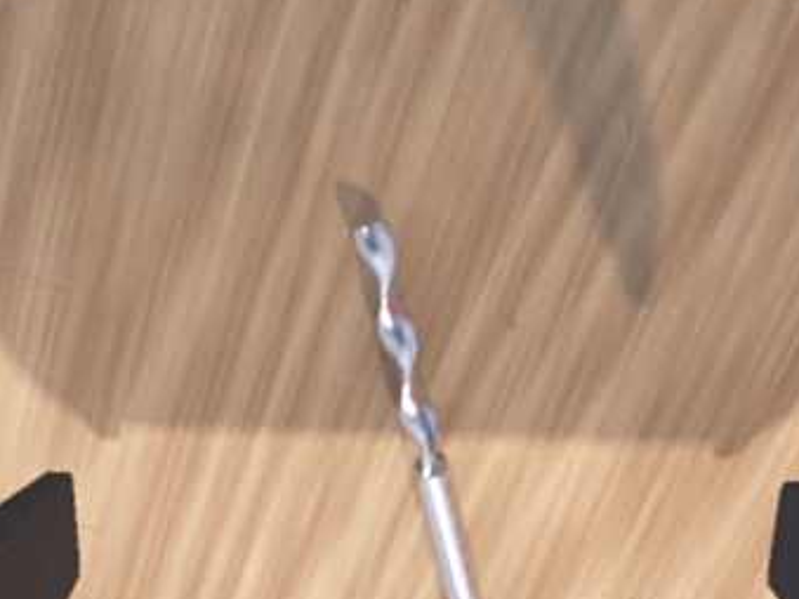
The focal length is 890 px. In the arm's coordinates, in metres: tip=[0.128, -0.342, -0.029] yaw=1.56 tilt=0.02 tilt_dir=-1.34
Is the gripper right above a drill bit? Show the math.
Drill bit: at (423, 437)
Where the gripper would land: (421, 459)
Error right in the picture ≈ 0.000 m
Error up in the picture ≈ 0.005 m
Picture right, in the arm's axes = (cos(yaw), sin(yaw)) = (cos(1.56), sin(1.56)) = (0.011, 1.000)
Picture up, in the arm's axes = (-sin(yaw), cos(yaw)) = (-1.000, 0.011)
Move = error right · picture right + error up · picture up = 0.000 · (0.011, 1.000) + 0.005 · (-1.000, 0.011) = (-0.005, 0.000) m
Goal = tip + move = (0.128, -0.342) + (-0.005, 0.000) = (0.123, -0.342) m
Distance to move = √((-0.005)² + 0.000²) = 0.005 m
Lined up (within 0.02 m)? 0.005 < 0.02, so yes
